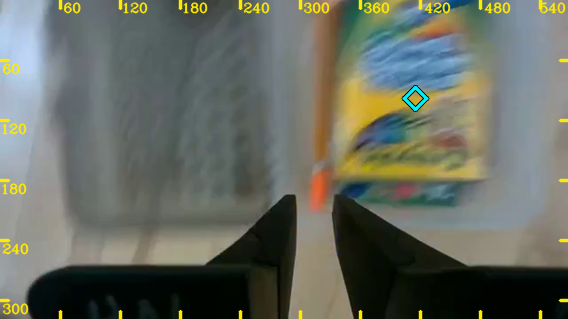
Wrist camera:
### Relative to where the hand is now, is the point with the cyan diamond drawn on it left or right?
Hmm, right.

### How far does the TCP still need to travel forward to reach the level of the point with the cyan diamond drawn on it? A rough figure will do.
About 9 centimeters, forward only.

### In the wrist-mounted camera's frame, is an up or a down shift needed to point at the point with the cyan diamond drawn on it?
Shift up.

